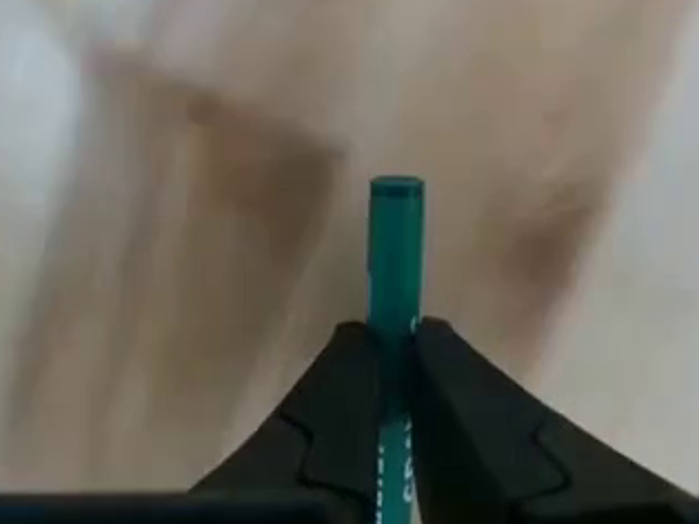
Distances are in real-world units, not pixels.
Could you work out the distance between pixel <103, 156> and pixel <43, 467>? Answer: 1.9 inches
Distance of pixel <564, 69> from the lens? Answer: 4.4 inches
How far does pixel <103, 156> lie from the point of view of this shot? Answer: 4.1 inches
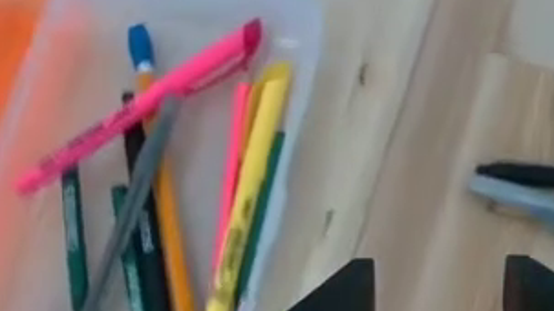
Could you work out the distance between pixel <134, 119> and pixel <13, 112>? Answer: 2.2 inches
Distance of pixel <13, 112> from the lens? Answer: 11.9 inches
How far does pixel <85, 123> lie from the point of view of this shot? Answer: 12.7 inches
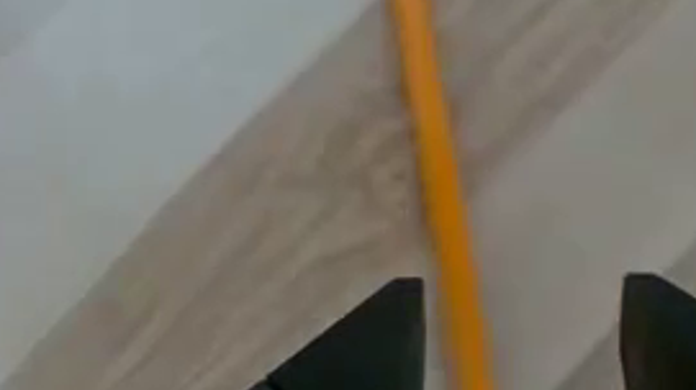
Could you work out the distance between pixel <571, 329> and pixel <399, 73>? Answer: 2.8 inches
Distance of pixel <535, 121> from the lens? Answer: 7.2 inches
How far does pixel <160, 283> lie from the point of view of this shot? Answer: 7.1 inches
